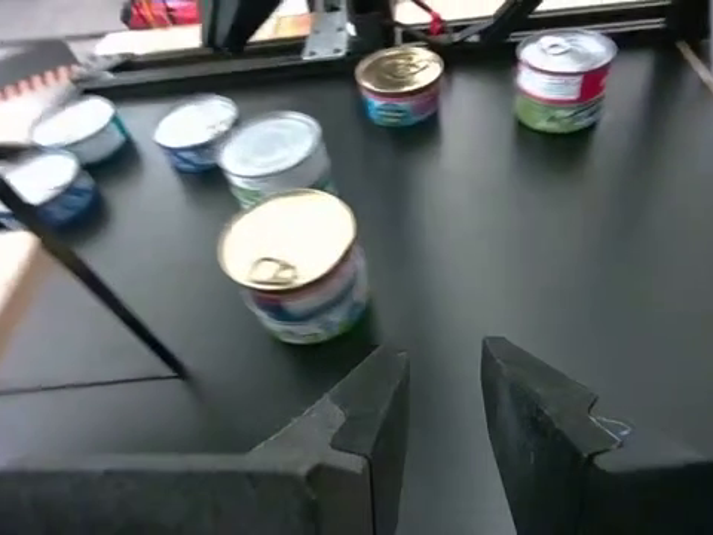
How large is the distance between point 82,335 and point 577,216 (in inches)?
15.93

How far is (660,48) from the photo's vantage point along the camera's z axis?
1.675ft

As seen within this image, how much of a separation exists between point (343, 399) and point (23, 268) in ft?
0.71

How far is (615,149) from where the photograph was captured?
422 mm

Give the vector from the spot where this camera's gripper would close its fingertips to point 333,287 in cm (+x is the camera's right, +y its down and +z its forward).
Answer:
(-3.4, -0.7, 20.2)

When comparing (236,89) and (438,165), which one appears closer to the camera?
(438,165)

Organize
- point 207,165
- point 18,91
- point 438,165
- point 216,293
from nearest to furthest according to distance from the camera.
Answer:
point 216,293 < point 438,165 < point 207,165 < point 18,91

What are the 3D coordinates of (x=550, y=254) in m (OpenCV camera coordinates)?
(0.151, -0.010, 0.360)

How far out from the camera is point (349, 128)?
0.51 metres

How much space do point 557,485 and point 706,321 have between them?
0.32 metres

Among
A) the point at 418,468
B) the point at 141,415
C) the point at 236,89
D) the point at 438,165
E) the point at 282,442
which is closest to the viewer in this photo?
the point at 282,442

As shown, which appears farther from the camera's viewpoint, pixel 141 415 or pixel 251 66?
pixel 251 66

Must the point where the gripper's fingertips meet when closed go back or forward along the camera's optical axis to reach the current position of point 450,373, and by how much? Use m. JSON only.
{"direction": "forward", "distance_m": 0.207}

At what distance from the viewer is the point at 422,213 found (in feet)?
1.35

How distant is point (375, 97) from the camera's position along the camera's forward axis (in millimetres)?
477

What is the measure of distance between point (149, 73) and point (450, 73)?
0.37m

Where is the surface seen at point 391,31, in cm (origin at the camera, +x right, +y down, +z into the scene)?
(4.2, -27.7, 56.6)

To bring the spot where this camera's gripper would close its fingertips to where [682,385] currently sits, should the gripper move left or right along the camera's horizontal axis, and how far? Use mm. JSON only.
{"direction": "right", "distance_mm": 183}

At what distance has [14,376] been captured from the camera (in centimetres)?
37.9

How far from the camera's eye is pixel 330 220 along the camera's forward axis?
1.049 ft

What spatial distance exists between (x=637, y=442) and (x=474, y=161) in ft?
1.35

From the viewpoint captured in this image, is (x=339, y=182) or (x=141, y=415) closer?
(x=141, y=415)

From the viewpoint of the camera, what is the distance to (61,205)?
18.41 inches

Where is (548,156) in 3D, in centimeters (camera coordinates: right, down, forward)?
(17.8, -10.2, 42.9)

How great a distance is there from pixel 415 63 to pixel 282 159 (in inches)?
7.75

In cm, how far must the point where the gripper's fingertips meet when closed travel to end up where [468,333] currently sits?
23.3

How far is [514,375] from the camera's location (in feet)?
0.27
